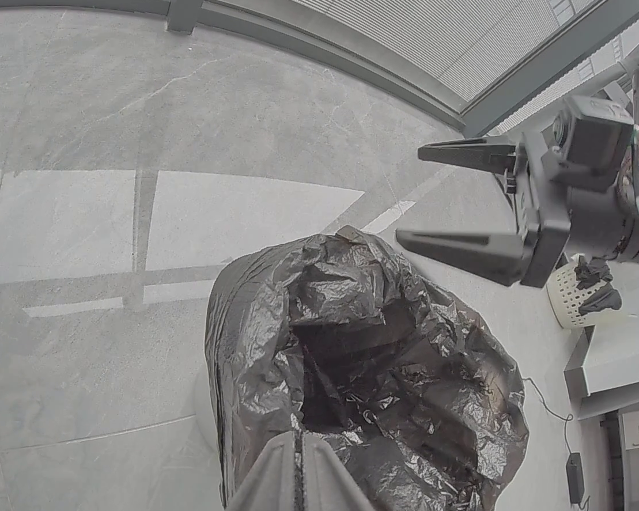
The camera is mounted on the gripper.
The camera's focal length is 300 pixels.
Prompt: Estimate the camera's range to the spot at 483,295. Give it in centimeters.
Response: I'd say 84.7 centimeters.

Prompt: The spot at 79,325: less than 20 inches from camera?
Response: yes

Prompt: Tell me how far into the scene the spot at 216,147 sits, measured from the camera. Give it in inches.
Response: About 20.1 inches from the camera.

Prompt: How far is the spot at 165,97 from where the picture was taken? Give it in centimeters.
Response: 49.9 centimeters.

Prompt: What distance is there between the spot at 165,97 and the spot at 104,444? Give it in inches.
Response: About 22.9 inches, straight-line.

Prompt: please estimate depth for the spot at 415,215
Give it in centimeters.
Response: Looks like 79.9 centimeters.

